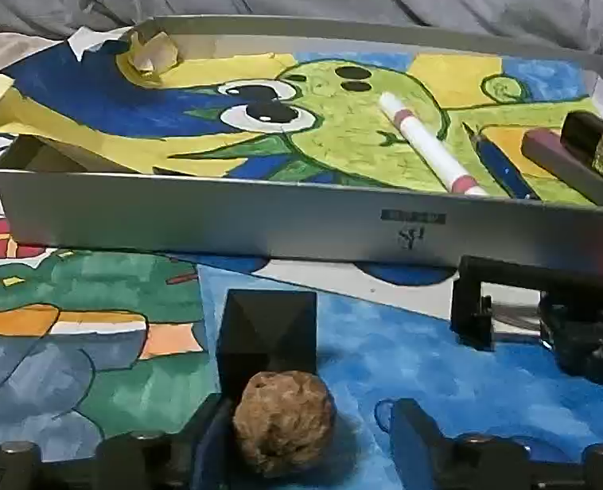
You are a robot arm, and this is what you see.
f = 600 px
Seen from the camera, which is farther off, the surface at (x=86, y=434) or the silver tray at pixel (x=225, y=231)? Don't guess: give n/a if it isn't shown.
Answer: The silver tray at pixel (x=225, y=231).
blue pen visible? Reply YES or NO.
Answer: YES.
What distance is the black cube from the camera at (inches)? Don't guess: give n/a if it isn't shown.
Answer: 6.5 in.
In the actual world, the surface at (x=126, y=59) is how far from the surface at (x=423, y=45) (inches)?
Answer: 8.4 in.
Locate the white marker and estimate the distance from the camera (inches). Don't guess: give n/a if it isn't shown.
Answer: (x=428, y=142), 11.6 in
